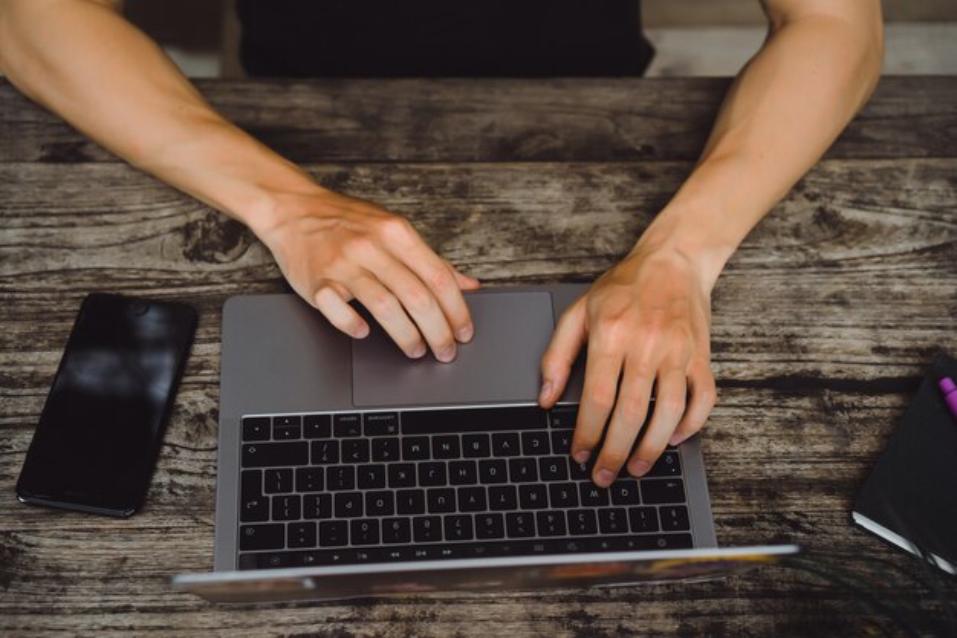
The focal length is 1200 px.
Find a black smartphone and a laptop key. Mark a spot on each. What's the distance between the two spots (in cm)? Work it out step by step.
Black smartphone: pixel (107, 406), depth ≈ 74.7 cm
Laptop key: pixel (474, 419), depth ≈ 74.7 cm
Gap across the image ≈ 22.8 cm
Depth gap = 74.7 - 74.7 = 0.0 cm
Total distance = sqrt(gap across the image^2 + depth gap^2) = sqrt(22.8^2 + 0.0^2) = 22.8 cm
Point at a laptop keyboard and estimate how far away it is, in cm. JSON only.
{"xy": [441, 488], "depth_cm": 72.7}
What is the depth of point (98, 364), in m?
0.761
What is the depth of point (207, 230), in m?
0.823
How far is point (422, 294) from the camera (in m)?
0.754
